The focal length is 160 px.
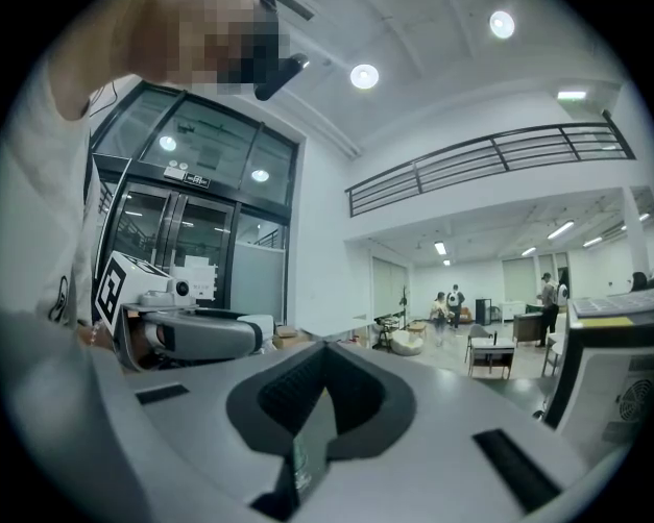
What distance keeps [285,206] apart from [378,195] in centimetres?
187.4

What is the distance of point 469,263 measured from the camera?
485.7 centimetres

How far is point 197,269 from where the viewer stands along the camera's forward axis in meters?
1.663

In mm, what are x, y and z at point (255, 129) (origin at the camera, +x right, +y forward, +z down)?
(-1425, 2432, -2622)

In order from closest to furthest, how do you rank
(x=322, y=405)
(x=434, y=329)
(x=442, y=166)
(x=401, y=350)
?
(x=322, y=405)
(x=442, y=166)
(x=401, y=350)
(x=434, y=329)

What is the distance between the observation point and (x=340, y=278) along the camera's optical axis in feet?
10.245

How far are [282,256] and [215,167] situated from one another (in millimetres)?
1810

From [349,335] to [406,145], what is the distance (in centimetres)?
394.0

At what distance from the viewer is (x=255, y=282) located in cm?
223.2

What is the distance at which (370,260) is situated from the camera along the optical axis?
402.5cm

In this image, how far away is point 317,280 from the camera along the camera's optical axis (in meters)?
2.688

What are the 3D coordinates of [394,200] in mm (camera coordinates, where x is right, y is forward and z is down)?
(1283, 2742, -1165)

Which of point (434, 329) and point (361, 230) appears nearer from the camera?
point (361, 230)

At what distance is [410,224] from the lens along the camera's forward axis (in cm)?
237.8

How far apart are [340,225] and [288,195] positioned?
123.6 cm

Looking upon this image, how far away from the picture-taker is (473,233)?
2.702 metres

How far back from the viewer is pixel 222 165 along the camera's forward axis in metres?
1.997

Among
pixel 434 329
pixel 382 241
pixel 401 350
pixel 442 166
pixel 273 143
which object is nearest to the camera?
pixel 442 166

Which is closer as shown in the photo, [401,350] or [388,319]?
[401,350]

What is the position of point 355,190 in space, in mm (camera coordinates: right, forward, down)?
(657, 3478, -1681)

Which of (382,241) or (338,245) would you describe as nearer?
(338,245)

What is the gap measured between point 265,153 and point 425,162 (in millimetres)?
3024

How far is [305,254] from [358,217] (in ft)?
4.557
